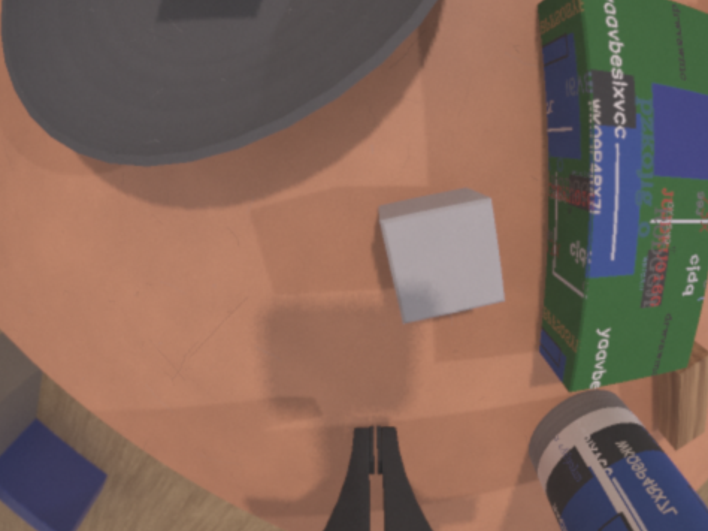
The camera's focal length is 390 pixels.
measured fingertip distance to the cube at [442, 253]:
7cm
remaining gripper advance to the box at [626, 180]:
1cm
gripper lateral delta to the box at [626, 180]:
right: 8cm
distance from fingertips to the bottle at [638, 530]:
10cm
